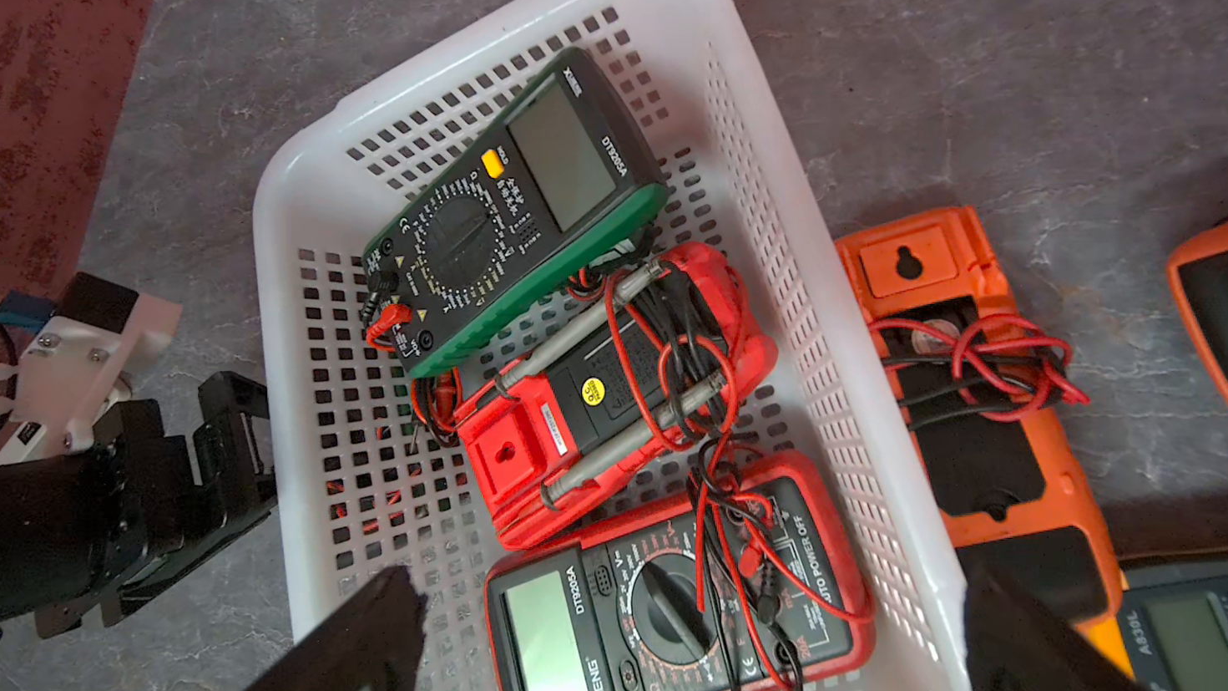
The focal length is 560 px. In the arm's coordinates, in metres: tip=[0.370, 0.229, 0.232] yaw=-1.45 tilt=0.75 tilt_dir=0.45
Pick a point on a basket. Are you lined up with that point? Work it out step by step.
Basket: pixel (276, 355)
Spot straight below the gripper: (793, 492)
Offset right in the picture ≈ -0.239 m
Offset up in the picture ≈ 0.056 m
Picture right, in the arm's axes = (cos(yaw), sin(yaw)) = (cos(-1.45), sin(-1.45)) = (0.121, -0.993)
Picture up, in the arm's axes = (-sin(yaw), cos(yaw)) = (0.993, 0.121)
Move = offset right · picture right + offset up · picture up = -0.239 · (0.121, -0.993) + 0.056 · (0.993, 0.121) = (0.027, 0.244) m
Goal = tip + move = (0.370, 0.229) + (0.027, 0.244) = (0.397, 0.473) m
Length of the move = √(0.027² + 0.244²) = 0.245 m
Lined up (within 0.02 m)? 0.245 ≥ 0.02, so no
